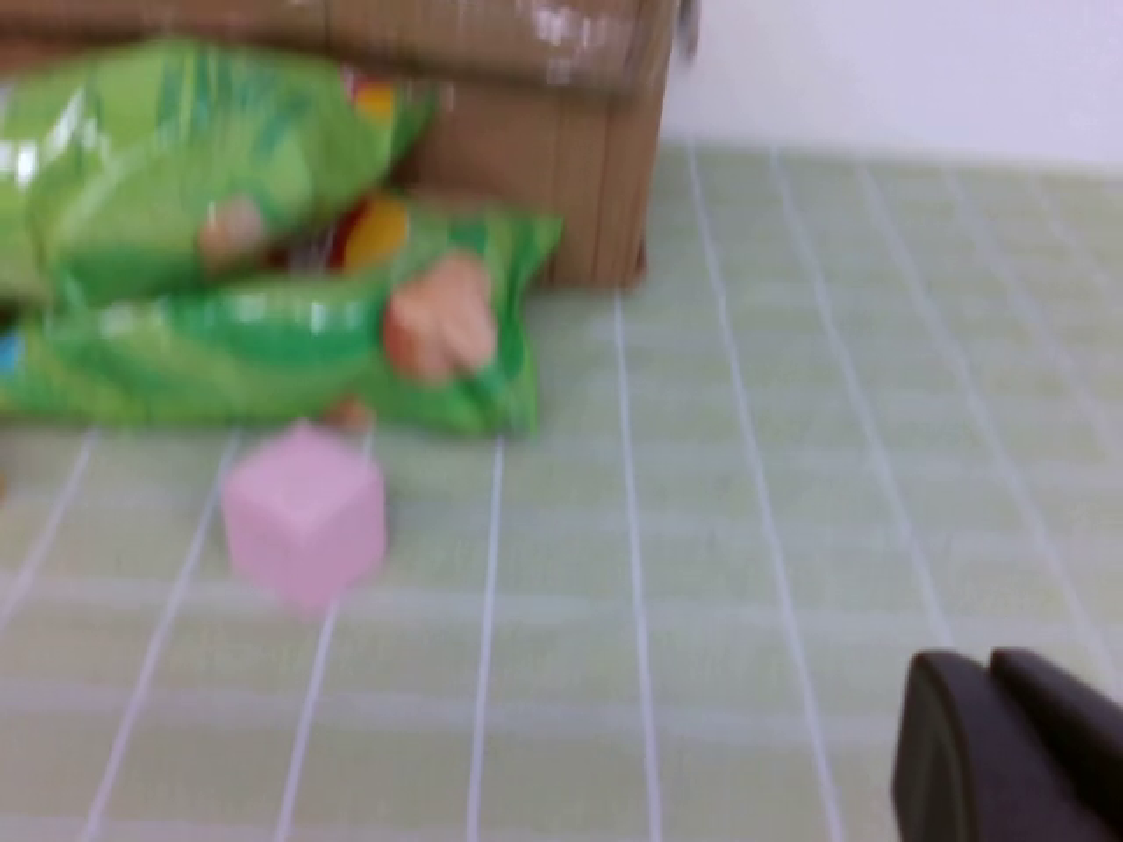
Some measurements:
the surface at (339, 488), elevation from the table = 0.04 meters
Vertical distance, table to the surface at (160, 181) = 0.10 meters
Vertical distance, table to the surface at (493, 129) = 0.08 meters
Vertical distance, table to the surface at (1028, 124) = 0.02 meters
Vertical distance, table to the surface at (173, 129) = 0.10 meters
